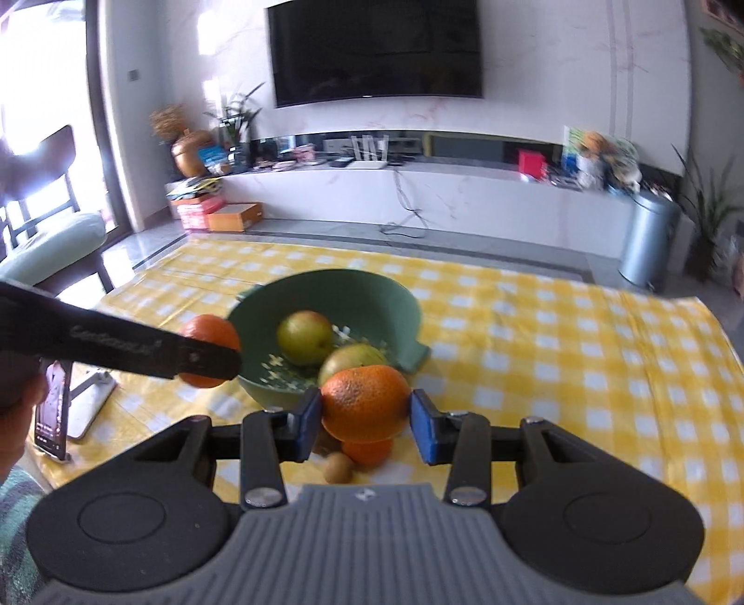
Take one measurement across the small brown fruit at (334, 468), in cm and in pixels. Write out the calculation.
True span ≈ 2.4 cm
Edge pixels: (323, 468), (353, 468)
Span in pixels = 353 - 323 = 30 px
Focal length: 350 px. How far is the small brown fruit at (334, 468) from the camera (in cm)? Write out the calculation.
Depth = focal length × true span / span in pixels = 350 × 2.4 / 30 = 28.0 cm
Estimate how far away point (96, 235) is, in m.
0.739
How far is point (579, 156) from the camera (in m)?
1.369
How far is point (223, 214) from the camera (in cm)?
195.1
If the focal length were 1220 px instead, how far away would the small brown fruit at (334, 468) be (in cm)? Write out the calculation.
Depth = focal length × true span / span in pixels = 1220 × 2.4 / 30 = 97.6 cm
